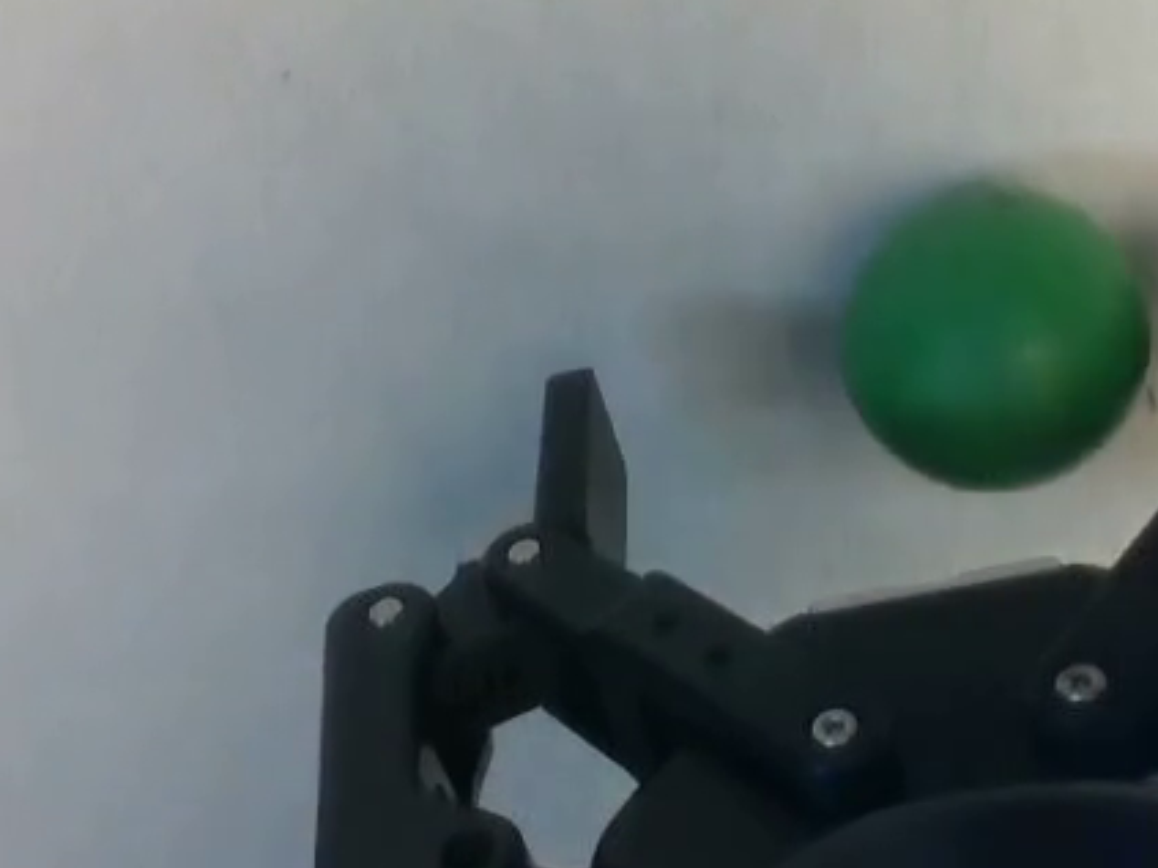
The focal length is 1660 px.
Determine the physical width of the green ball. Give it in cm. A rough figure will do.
4 cm.

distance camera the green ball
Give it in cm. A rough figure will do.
22 cm.

